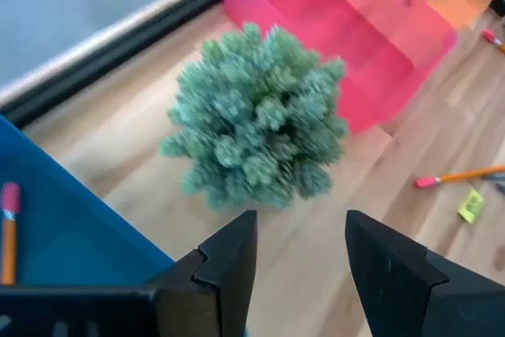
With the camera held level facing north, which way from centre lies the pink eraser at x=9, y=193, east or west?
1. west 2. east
1
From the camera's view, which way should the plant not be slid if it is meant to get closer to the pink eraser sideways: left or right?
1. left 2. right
2
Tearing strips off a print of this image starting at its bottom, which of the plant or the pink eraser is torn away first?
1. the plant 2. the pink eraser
2
